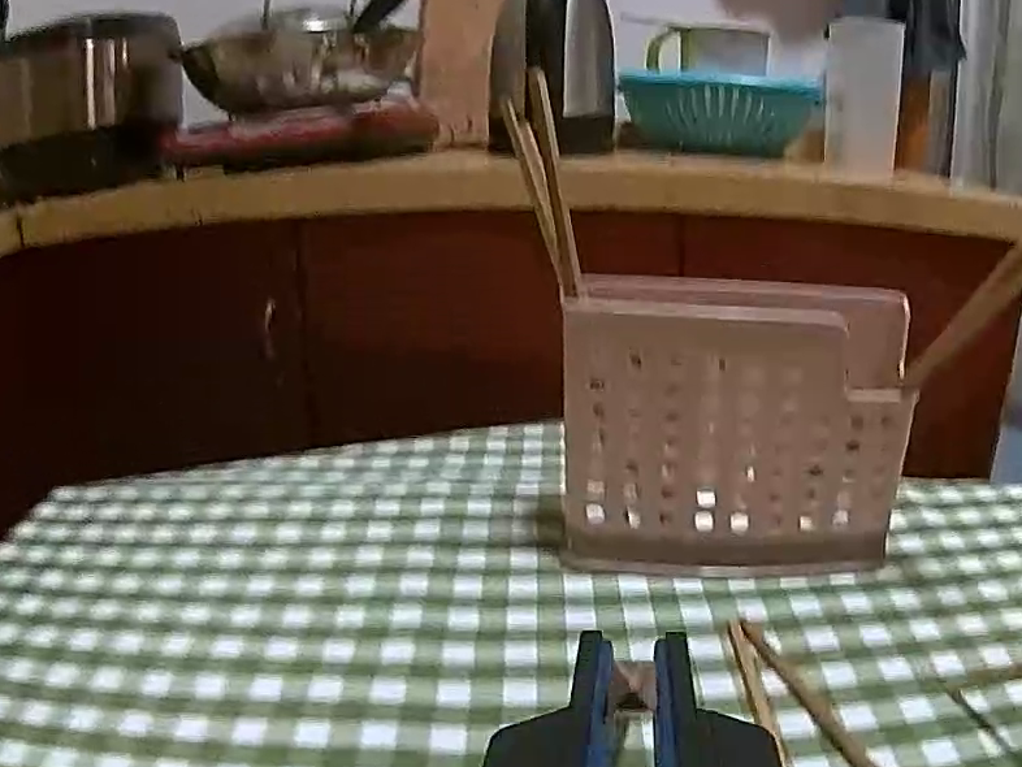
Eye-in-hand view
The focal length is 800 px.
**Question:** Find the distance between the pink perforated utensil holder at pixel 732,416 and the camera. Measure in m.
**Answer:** 0.391

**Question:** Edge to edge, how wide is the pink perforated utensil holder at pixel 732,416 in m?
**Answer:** 0.178

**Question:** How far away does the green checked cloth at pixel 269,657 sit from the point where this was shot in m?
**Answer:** 0.344

